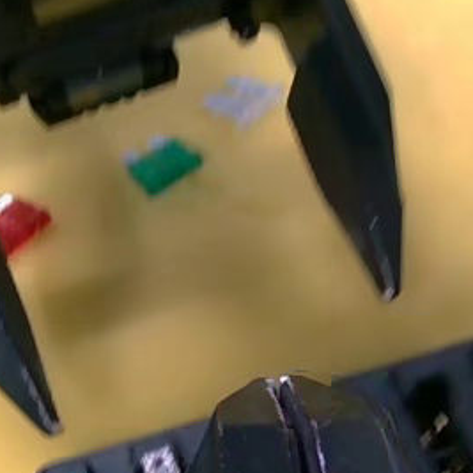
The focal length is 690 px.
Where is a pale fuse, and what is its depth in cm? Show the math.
Location: (245, 98)
Edge pixels: (212, 93), (273, 109)
Size in the image = sqrt((273 - 212)**2 + (109 - 93)**2) = 63 px
Actual size ~ 2.0 cm
Distance from the camera = focal length * actual size / size in the image = 690 * 2.0 / 63 = 21.9 cm
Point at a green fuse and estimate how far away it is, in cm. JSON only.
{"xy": [165, 167], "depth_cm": 19.1}
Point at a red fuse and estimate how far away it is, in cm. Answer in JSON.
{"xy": [20, 225], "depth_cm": 18.0}
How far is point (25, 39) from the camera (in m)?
0.140
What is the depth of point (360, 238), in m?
0.149
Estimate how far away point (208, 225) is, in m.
0.183
